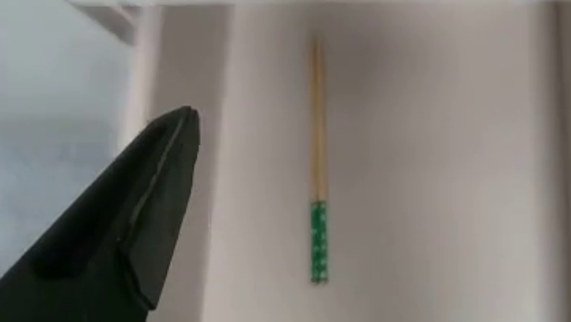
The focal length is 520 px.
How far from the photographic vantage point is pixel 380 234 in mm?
452

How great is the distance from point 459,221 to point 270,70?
220 millimetres

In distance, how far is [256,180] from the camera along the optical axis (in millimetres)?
484

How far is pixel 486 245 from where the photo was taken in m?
0.426

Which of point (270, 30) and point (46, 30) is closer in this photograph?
point (46, 30)

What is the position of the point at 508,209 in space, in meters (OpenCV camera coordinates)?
(0.193, 0.042, 0.425)

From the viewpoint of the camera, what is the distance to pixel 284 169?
18.87 inches

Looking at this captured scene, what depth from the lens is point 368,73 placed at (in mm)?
466

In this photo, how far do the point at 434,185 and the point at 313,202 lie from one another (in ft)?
0.360

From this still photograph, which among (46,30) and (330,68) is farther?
(330,68)

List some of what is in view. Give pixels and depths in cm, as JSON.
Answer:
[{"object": "open drawer", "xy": [456, 202], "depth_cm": 43.8}, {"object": "green-tipped chopsticks", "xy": [317, 171], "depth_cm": 47.1}]

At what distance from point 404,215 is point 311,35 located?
18.6 cm

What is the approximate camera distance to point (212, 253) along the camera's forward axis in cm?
48.3

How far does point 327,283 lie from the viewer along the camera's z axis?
45.9 cm

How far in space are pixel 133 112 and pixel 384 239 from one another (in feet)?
0.761

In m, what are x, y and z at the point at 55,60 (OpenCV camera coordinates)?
(-0.155, -0.069, 0.374)

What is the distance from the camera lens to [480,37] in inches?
17.37
